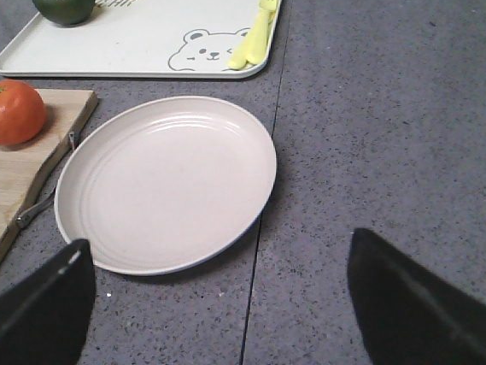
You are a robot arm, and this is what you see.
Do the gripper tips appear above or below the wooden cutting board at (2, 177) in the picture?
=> below
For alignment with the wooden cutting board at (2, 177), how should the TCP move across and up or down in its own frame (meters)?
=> left: 0.216 meters / down: 0.101 meters
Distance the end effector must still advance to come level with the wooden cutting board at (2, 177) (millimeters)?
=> about 281 millimeters
